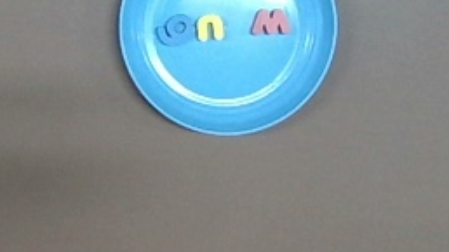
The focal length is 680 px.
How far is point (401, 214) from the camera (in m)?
0.642
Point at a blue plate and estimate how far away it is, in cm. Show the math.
Pixel: (228, 21)
Endpoints: (119, 26), (336, 26)
Size in pixels = 336 - 119 = 217 px
Physical size ≈ 19.8 cm
Distance = focal length · physical size / size in pixels = 680 · 19.8 / 217 = 62.0 cm
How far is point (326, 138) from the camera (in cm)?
63.9
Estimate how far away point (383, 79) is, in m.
0.637
